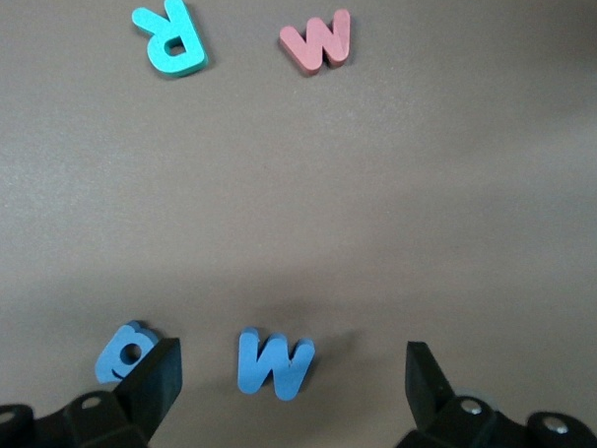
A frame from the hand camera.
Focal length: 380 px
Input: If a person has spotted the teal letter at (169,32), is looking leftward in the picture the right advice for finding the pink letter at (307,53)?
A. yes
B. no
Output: B
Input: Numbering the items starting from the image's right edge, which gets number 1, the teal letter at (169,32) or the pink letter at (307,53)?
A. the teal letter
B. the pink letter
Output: B
